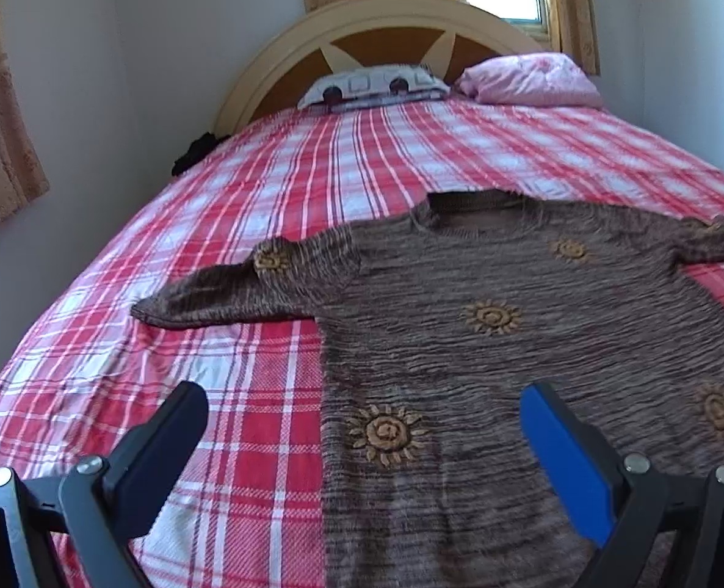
The surface at (314, 27) has a depth from the camera of 1.43 m.
Comparing the surface at (252, 235) and the surface at (597, 65), the more distant object is the surface at (597, 65).
The surface at (588, 16) and the surface at (314, 27) are 1.42 m apart.
